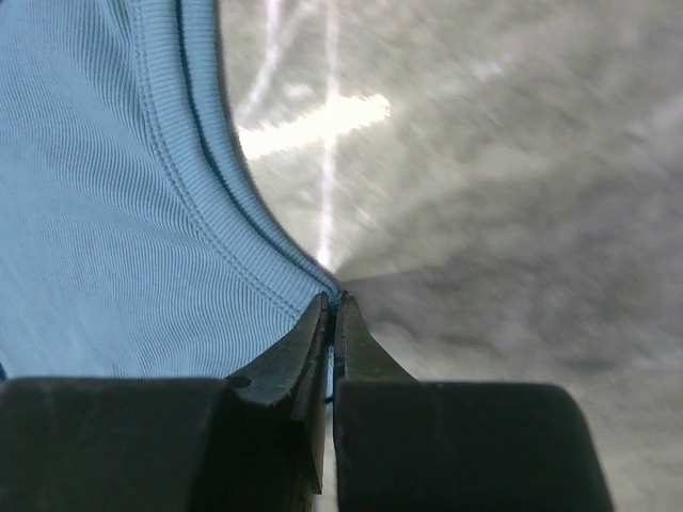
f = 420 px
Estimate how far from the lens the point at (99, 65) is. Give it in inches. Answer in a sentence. Seen from the camera, the point at (99, 65) lies at a depth of 5.9 inches.
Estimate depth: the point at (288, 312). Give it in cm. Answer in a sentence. The point at (288, 312) is at a depth of 15.8 centimeters.
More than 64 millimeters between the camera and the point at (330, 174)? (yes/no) yes
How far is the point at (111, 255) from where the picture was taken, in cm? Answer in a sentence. The estimated depth of the point at (111, 255) from the camera is 17.9 centimeters.
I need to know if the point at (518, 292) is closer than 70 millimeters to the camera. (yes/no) no
